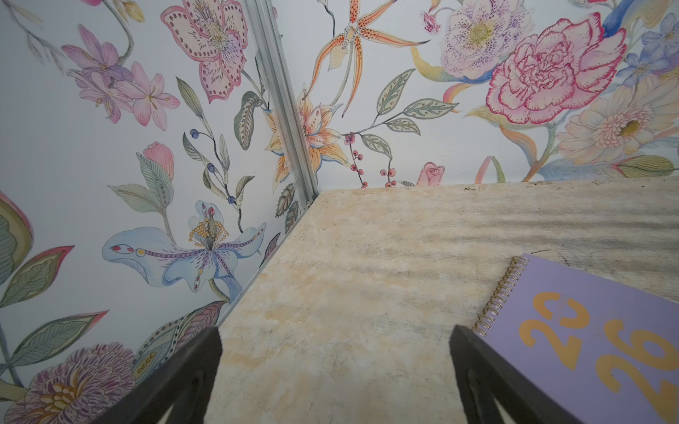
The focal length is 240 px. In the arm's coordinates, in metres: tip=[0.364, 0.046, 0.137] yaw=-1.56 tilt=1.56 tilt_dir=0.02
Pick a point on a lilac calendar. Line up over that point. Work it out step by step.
Lilac calendar: pixel (587, 331)
Where the gripper would land: below the picture
Error right in the picture ≈ 0.180 m
Error up in the picture ≈ 0.064 m
Picture right, in the arm's axes = (cos(yaw), sin(yaw)) = (cos(-1.56), sin(-1.56)) = (0.011, -1.000)
Picture up, in the arm's axes = (-sin(yaw), cos(yaw)) = (1.000, 0.011)
Move = error right · picture right + error up · picture up = 0.180 · (0.011, -1.000) + 0.064 · (1.000, 0.011) = (0.066, -0.179) m
Target = tip + move = (0.364, 0.046) + (0.066, -0.179) = (0.430, -0.133) m
Length of the move = √(0.066² + (-0.179)²) = 0.191 m
Already lined up (within 0.02 m)? 0.191 ≥ 0.02, so no
